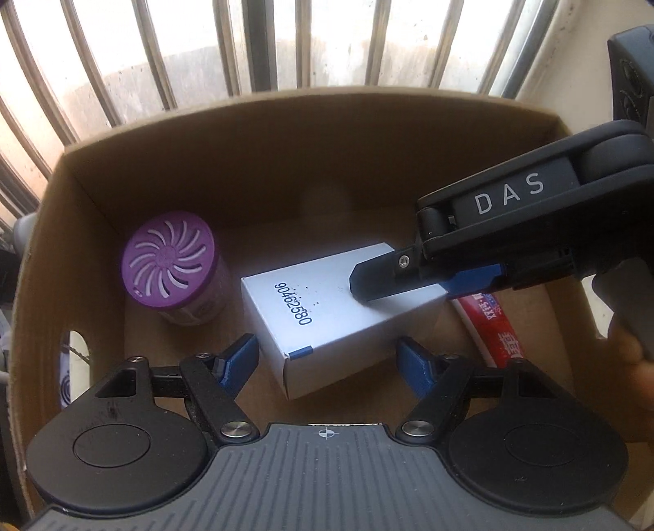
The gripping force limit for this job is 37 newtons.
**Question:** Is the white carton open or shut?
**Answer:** Shut

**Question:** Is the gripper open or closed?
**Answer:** The gripper is open.

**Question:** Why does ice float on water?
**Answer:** Ice is less dense than liquid water.

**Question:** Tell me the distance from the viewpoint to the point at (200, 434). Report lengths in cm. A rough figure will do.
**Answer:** 6 centimeters

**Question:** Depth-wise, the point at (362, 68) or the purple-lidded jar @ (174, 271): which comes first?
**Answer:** The purple-lidded jar @ (174, 271)

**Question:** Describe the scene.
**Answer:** A gripper with dark jaws and blue pads reaches into a brown cardboard box. Inside are a white carton, a container with a purple vented lid and a red packaged item. Metal bars and a bright, frosted-looking surface are visible behind the box.

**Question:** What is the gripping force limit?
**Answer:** 37 newtons

